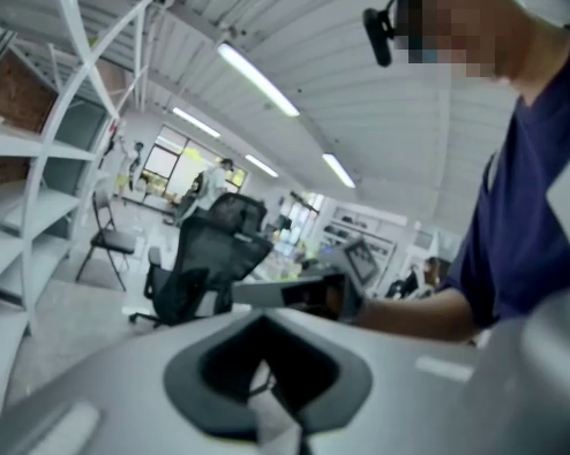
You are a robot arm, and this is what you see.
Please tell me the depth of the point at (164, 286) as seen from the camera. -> approx. 0.73 m
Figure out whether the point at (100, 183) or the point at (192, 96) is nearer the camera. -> the point at (100, 183)
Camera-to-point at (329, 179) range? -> approx. 4.28 m
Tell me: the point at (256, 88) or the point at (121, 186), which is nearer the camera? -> the point at (256, 88)
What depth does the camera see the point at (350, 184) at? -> approx. 3.41 m
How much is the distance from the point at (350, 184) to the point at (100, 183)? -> approx. 4.58 m
